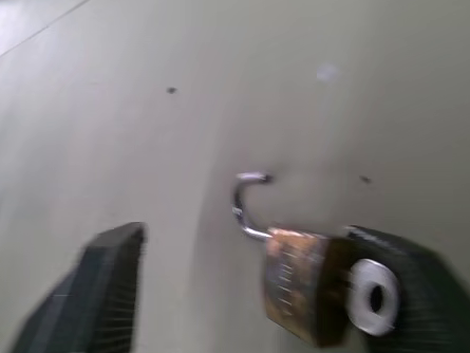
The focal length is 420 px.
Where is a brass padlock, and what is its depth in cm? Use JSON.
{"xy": [306, 265], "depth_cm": 8.8}
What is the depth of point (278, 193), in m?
0.115
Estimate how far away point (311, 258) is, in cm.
8.8
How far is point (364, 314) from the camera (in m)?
0.081
